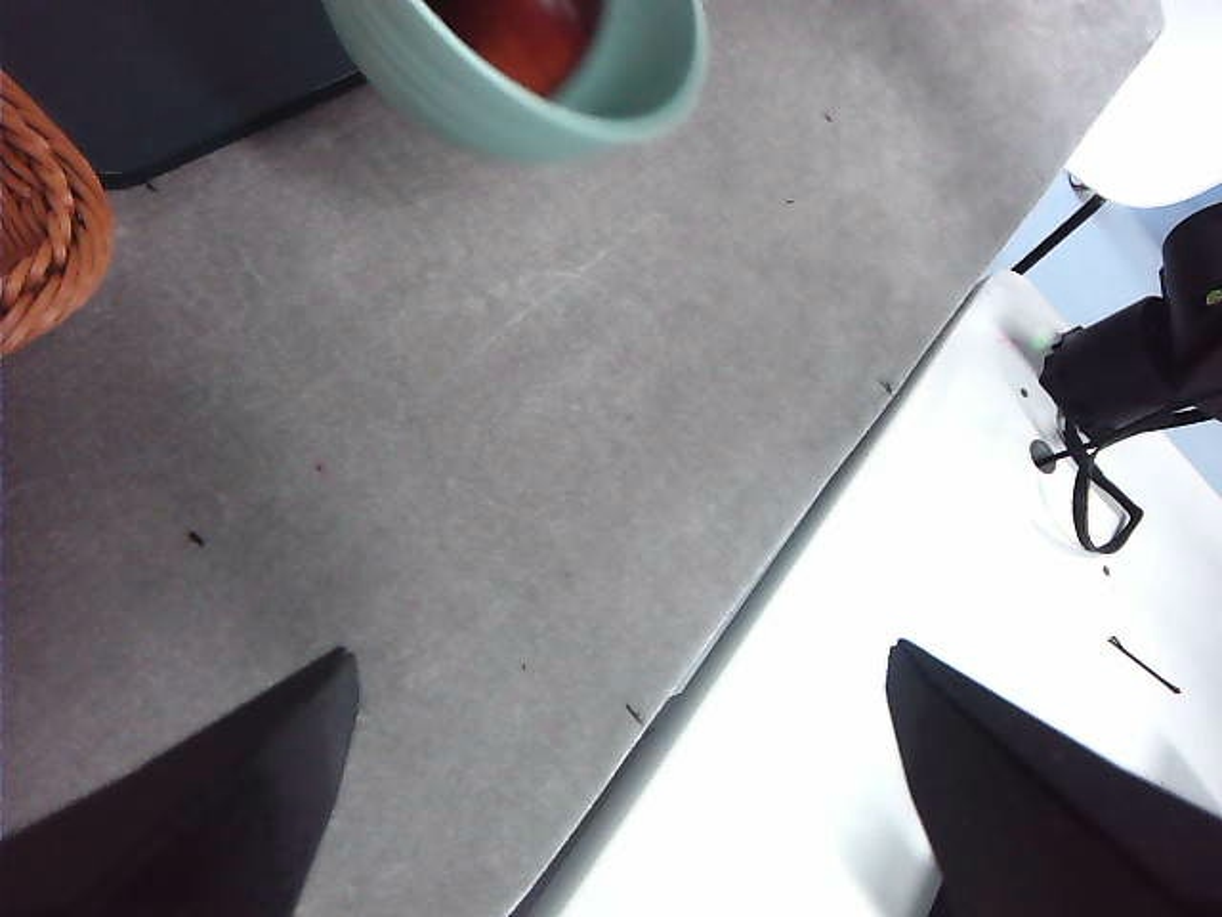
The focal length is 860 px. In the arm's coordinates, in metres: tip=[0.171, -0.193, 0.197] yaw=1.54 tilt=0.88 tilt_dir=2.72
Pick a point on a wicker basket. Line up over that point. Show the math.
Wicker basket: pixel (58, 224)
Where the gripper would land: (389, 775)
Offset right in the picture ≈ -0.110 m
Offset up in the picture ≈ 0.119 m
Picture right, in the arm's axes = (cos(yaw), sin(yaw)) = (cos(1.54), sin(1.54)) = (0.031, 1.000)
Picture up, in the arm's axes = (-sin(yaw), cos(yaw)) = (-1.000, 0.031)
Move = offset right · picture right + offset up · picture up = -0.110 · (0.031, 1.000) + 0.119 · (-1.000, 0.031) = (-0.122, -0.106) m
Target = tip + move = (0.171, -0.193) + (-0.122, -0.106) = (0.049, -0.299) m
Length of the move = √((-0.122)² + (-0.106)²) = 0.162 m
Lined up to begin with (within 0.02 m)? 0.162 ≥ 0.02, so no
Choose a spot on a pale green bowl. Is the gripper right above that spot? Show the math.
Pale green bowl: pixel (499, 125)
Where the gripper would land: (389, 775)
Offset right in the picture ≈ -0.006 m (measured in the arm's xy plane; from this camera angle, the point appears right of the landing spot)
Offset up in the picture ≈ 0.174 m
Picture right, in the arm's axes = (cos(yaw), sin(yaw)) = (cos(1.54), sin(1.54)) = (0.031, 1.000)
Picture up, in the arm's axes = (-sin(yaw), cos(yaw)) = (-1.000, 0.031)
Move = offset right · picture right + offset up · picture up = -0.006 · (0.031, 1.000) + 0.174 · (-1.000, 0.031) = (-0.174, -0.001) m
Target = tip + move = (0.171, -0.193) + (-0.174, -0.001) = (-0.003, -0.194) m
Length of the move = √((-0.174)² + (-0.001)²) = 0.174 m
Lined up (within 0.02 m)? 0.174 ≥ 0.02, so no
